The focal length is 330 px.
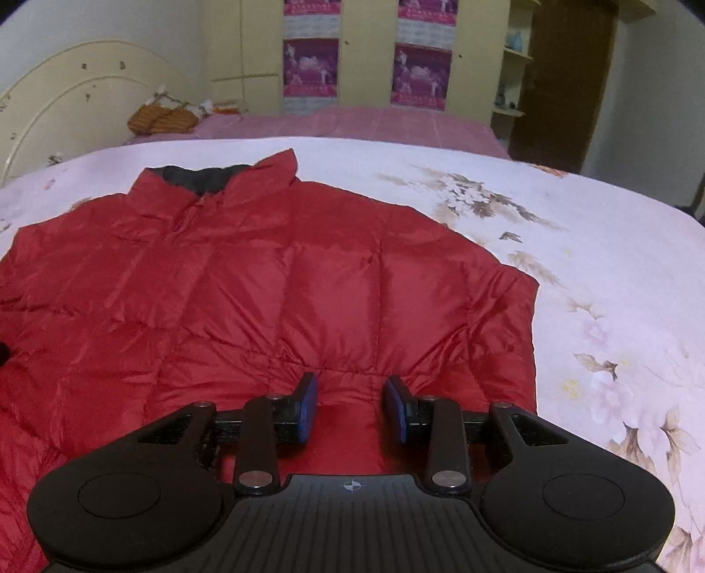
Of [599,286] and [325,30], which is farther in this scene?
[325,30]

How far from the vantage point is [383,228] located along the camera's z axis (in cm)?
25.8

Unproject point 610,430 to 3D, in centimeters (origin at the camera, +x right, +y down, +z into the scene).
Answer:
(16.1, 7.8, 14.7)

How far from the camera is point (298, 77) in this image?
1886mm

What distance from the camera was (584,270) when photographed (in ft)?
0.84

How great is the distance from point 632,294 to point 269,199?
35.7 centimetres

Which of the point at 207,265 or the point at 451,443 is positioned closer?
the point at 451,443

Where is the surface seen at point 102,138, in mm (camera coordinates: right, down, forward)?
(-1195, -798, 1078)

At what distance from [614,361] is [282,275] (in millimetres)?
247

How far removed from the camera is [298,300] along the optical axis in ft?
0.64

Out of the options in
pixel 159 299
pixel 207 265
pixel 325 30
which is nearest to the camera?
pixel 159 299

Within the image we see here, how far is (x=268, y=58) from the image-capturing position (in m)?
1.78

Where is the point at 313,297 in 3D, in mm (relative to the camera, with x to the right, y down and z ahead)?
(-24, -5, 198)

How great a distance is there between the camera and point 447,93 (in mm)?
1877

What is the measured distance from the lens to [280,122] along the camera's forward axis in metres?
1.52

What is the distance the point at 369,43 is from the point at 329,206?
2189mm

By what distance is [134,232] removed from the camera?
0.23 m

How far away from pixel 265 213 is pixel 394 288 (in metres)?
0.12

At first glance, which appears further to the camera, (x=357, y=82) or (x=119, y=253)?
(x=357, y=82)

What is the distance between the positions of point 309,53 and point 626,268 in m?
2.32

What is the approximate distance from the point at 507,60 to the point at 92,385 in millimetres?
3051

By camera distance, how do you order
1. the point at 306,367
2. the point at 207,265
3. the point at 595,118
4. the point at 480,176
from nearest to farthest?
the point at 306,367
the point at 207,265
the point at 480,176
the point at 595,118

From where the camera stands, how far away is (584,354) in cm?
18.9
